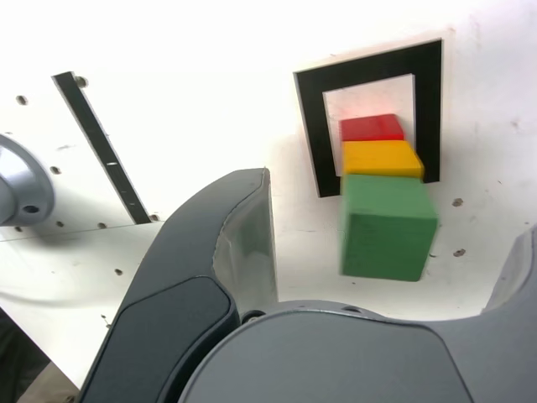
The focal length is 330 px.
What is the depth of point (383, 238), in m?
0.151
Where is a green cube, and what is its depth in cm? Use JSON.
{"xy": [390, 218], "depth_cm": 14.5}
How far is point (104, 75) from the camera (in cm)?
25.5
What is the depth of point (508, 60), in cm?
20.9
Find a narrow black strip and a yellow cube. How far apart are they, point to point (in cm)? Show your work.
Narrow black strip: pixel (75, 100), depth ≈ 27.0 cm
Yellow cube: pixel (381, 157), depth ≈ 18.8 cm
Offset in the image plane ≈ 23.2 cm
Depth offset = 27.0 − 18.8 = 8.2 cm
Distance = √(offset in the image plane² + depth offset²) = √(23.2² + 8.2²) = 24.6 cm
